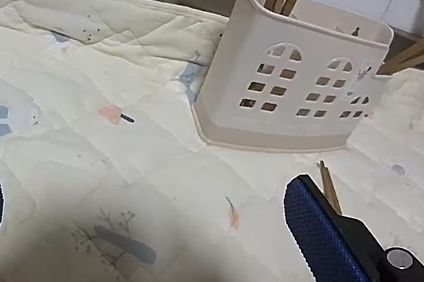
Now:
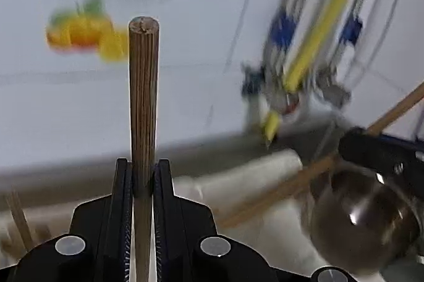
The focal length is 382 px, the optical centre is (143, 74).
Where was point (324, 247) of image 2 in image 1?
out of view
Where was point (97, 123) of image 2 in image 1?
out of view
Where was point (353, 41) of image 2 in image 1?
out of view
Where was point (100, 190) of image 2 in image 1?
hidden
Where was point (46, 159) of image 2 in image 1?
out of view
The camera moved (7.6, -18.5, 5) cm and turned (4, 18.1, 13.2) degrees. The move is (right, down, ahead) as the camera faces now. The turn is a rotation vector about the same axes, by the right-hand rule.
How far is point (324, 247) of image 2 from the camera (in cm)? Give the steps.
Match in image 1: out of view, so can't triangulate
Depth ~ 47.1 cm
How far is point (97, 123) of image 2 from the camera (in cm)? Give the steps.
Match in image 1: out of view, so can't triangulate
Depth ~ 40.9 cm
